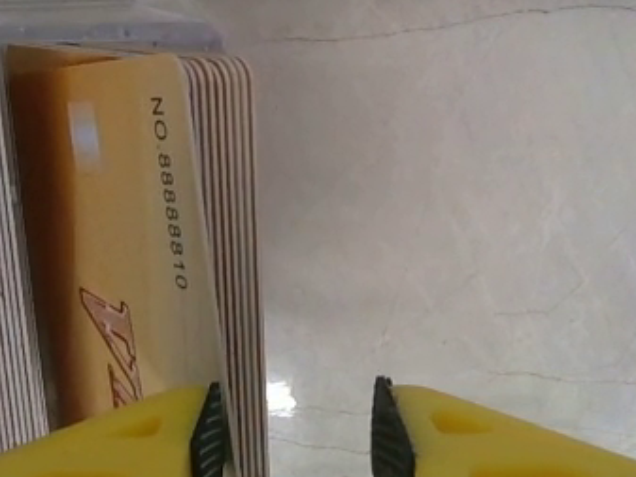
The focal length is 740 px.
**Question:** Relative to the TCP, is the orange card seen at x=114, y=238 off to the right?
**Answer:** Nope

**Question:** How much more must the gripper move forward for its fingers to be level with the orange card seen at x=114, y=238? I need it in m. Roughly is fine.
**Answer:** 0.02 meters

